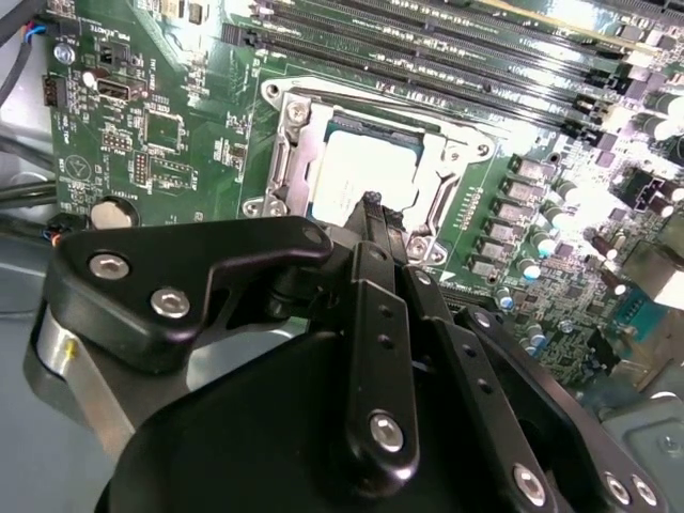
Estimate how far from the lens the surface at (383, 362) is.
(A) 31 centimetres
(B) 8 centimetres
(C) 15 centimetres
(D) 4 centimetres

(B)

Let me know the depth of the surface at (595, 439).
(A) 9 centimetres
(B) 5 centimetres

(A)

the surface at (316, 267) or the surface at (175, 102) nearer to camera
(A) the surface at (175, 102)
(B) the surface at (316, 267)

(B)

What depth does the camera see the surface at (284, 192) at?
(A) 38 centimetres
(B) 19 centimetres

(B)

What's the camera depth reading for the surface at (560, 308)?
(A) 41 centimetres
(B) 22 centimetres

(B)

